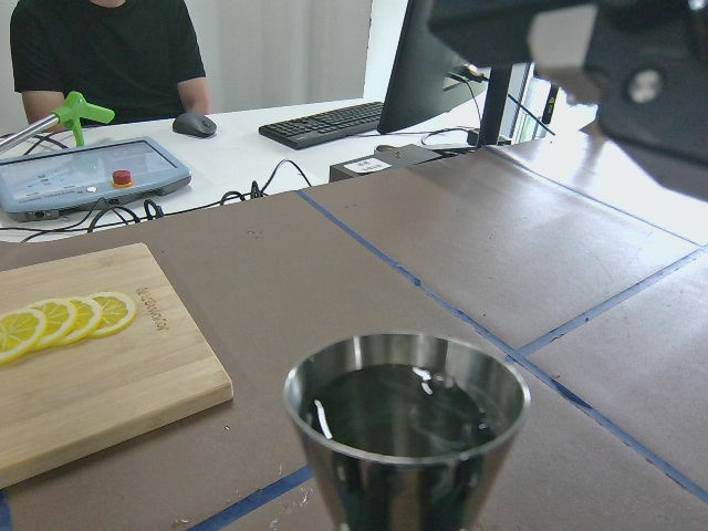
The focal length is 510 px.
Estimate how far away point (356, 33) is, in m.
2.185
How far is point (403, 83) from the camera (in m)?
0.839
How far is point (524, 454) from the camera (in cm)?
37.8
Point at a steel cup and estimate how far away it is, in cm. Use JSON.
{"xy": [406, 426], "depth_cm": 14.5}
